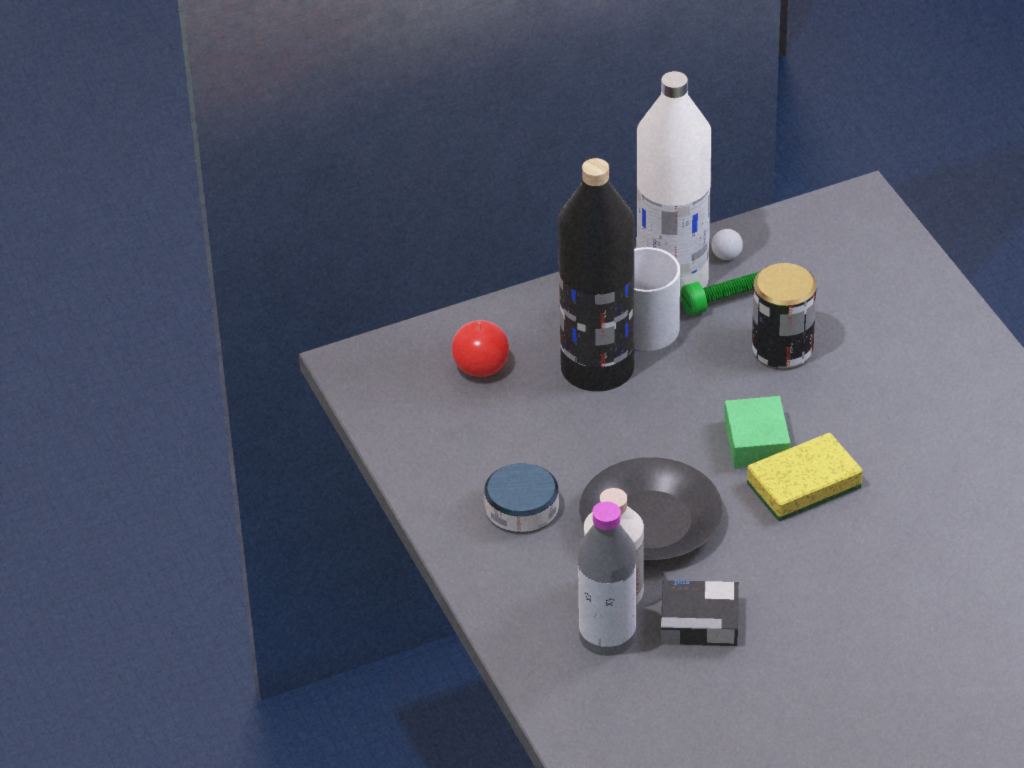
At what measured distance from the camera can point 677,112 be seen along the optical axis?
408.6 centimetres

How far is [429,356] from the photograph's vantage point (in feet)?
13.781

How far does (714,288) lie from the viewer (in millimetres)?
4237

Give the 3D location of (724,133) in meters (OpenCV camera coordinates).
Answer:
(0.286, -0.337, 4.702)

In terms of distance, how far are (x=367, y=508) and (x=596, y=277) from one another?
0.956 metres

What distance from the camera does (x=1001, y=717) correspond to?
3.766 m

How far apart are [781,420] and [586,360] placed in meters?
0.243

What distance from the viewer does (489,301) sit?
4269 millimetres

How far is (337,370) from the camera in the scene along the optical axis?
4.187 metres

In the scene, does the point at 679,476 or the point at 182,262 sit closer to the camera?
the point at 679,476

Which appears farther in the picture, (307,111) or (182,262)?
(182,262)

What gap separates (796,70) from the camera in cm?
607.2

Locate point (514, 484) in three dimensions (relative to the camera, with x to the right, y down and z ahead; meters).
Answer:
(0.003, 0.115, 3.991)

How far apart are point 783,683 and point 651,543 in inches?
9.91

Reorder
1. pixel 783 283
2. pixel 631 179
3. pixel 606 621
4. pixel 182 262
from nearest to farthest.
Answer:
pixel 606 621
pixel 783 283
pixel 631 179
pixel 182 262

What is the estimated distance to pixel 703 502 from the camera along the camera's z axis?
13.102ft

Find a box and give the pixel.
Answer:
[755,429]

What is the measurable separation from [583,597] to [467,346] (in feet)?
1.482
